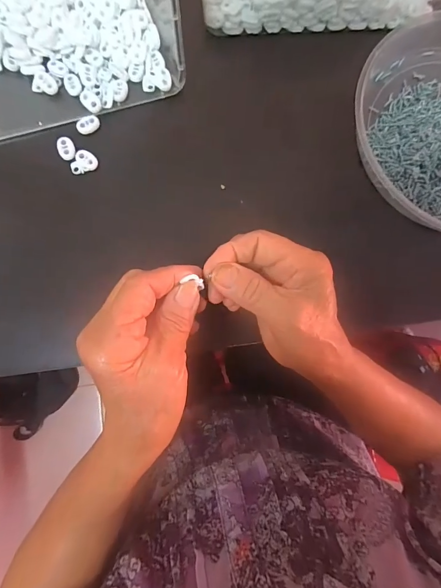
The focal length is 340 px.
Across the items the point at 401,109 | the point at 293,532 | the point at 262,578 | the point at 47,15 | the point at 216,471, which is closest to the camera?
the point at 262,578

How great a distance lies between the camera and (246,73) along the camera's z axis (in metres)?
0.358

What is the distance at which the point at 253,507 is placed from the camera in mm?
258

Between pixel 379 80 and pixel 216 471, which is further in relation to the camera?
pixel 379 80

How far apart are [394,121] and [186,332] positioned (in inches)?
12.61

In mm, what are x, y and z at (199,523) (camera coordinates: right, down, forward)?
(-16, 172, 251)

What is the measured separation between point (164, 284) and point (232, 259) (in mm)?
49

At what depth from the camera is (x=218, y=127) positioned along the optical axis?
343 mm

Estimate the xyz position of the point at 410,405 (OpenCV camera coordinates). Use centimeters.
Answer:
(16.0, 9.3, 28.1)

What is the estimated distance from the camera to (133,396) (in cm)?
18.1

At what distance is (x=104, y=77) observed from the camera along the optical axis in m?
0.336

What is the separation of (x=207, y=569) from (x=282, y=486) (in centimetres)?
8.0

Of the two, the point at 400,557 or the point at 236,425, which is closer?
the point at 400,557

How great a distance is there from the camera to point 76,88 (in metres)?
0.333

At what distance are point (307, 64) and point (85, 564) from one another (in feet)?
1.647

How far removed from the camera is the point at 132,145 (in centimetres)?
34.1

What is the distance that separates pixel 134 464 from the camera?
20.3cm

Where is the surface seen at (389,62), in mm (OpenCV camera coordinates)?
(184, -251, 367)

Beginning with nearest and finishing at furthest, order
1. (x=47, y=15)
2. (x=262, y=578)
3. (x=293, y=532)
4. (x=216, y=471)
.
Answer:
(x=262, y=578) < (x=293, y=532) < (x=216, y=471) < (x=47, y=15)

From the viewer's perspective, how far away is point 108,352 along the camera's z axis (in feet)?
0.567

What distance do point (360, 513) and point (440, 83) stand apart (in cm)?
43.2
